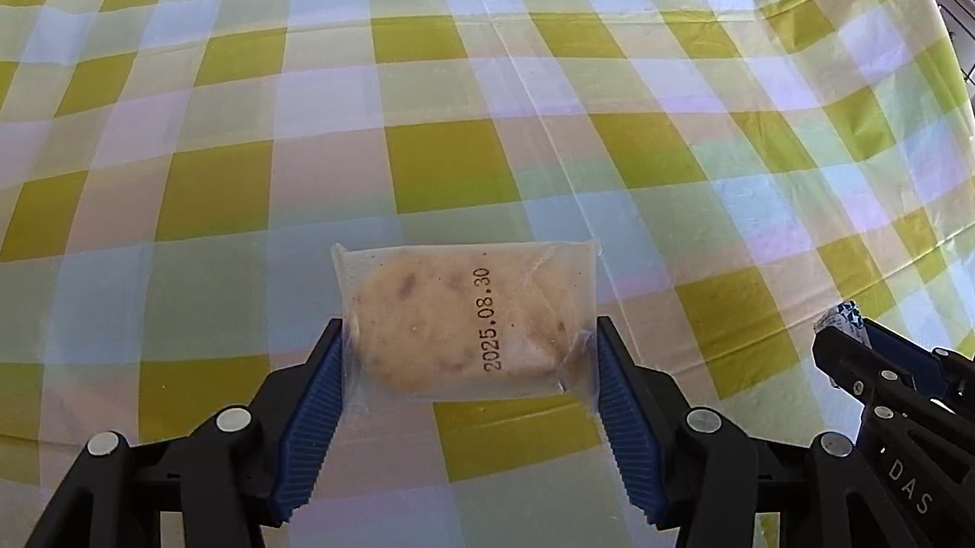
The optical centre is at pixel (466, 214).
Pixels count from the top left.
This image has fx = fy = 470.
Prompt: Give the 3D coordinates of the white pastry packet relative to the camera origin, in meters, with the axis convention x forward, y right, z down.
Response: [0.109, -0.007, 0.026]

